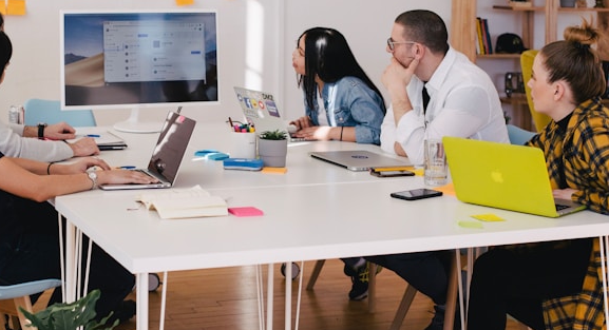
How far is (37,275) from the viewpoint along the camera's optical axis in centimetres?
249

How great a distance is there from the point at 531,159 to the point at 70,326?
114cm

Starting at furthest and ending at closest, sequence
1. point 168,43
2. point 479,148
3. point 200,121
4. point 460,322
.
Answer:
point 200,121 → point 168,43 → point 460,322 → point 479,148

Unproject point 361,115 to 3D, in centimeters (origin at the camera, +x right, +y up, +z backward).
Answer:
(23, 20, -382)

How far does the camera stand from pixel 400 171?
2837 millimetres

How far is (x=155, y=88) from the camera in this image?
13.1 ft

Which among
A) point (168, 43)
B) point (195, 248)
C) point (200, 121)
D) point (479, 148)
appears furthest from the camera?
point (200, 121)

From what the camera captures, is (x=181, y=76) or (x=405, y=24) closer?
(x=405, y=24)

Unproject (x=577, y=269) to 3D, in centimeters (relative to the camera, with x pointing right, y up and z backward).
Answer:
(66, -25, -232)

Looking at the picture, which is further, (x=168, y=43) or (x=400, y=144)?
(x=168, y=43)

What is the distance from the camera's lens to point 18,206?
3.07 metres

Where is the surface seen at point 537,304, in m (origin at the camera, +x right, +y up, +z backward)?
(0.57, -0.34, -2.37)

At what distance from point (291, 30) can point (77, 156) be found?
104 inches

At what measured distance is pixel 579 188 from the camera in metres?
2.38

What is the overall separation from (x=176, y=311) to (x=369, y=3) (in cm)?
284

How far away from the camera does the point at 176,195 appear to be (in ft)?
7.34

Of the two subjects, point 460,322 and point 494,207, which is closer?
point 494,207

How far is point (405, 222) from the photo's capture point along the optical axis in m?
2.11

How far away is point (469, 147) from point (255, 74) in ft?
11.2

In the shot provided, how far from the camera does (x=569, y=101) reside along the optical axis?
8.12ft

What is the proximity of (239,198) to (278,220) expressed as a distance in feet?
1.02

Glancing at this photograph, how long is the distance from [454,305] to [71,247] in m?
1.23

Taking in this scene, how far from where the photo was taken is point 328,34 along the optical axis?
4.00 meters
